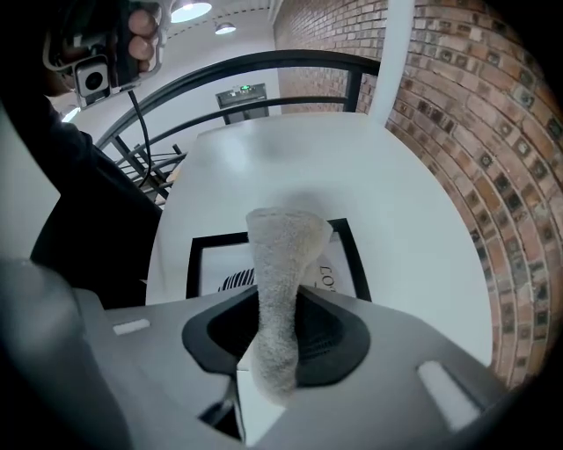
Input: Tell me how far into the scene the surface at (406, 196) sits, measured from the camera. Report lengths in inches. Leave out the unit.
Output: 7.0
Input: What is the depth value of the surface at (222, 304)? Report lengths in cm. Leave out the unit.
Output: 6.8
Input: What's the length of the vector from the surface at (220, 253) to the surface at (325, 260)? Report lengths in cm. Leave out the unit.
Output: 12.8
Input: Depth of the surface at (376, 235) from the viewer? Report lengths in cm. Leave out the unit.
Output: 15.2
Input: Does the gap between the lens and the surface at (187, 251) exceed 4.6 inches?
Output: Yes.
